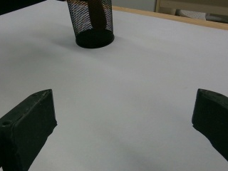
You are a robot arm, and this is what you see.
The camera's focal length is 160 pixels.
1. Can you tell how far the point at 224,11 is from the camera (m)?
The depth is 1.15 meters.
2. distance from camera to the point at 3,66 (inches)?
11 inches from the camera.
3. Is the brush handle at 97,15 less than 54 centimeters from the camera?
yes
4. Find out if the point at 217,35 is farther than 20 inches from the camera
no
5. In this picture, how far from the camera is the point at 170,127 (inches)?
Roughly 7 inches from the viewpoint.
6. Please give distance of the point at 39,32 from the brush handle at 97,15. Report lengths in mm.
approx 190 millimeters
